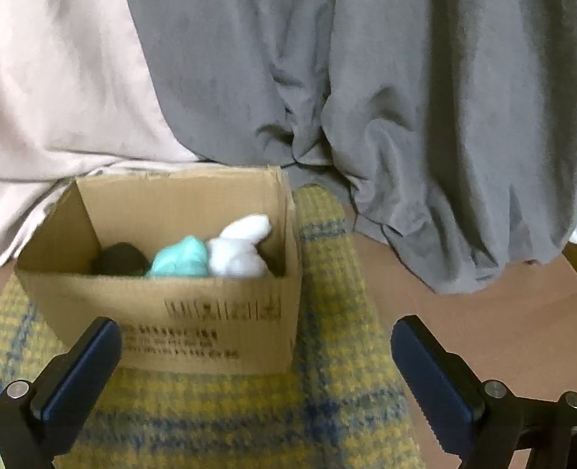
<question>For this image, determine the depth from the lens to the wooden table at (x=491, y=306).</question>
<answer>Looks like 38.8 cm.</answer>
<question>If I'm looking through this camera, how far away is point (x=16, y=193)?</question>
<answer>I'd estimate 38.7 cm.</answer>
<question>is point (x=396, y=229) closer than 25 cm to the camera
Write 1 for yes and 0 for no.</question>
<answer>0</answer>
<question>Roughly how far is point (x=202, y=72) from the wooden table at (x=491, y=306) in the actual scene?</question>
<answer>Around 49.2 cm.</answer>
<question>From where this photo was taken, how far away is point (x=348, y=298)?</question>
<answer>That's 39.2 cm.</answer>
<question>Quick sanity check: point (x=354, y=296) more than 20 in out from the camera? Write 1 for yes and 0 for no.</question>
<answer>0</answer>
